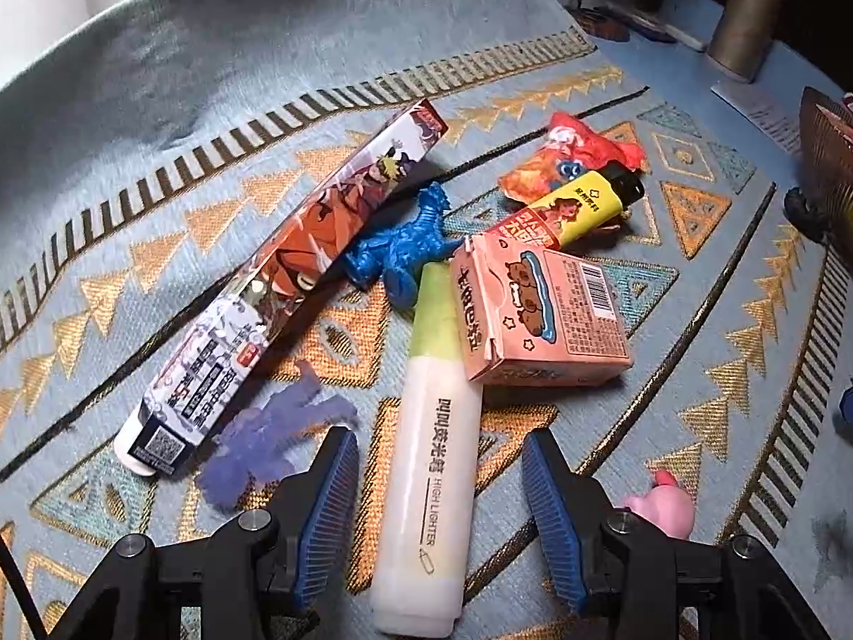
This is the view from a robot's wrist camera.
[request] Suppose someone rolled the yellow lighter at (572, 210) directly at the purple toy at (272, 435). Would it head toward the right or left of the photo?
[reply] left
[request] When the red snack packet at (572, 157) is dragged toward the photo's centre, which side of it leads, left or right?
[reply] left
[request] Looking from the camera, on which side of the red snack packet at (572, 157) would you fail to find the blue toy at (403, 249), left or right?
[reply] right
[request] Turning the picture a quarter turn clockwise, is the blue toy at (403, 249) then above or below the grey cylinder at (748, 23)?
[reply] above
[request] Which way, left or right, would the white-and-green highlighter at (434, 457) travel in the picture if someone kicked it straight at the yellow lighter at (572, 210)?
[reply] right
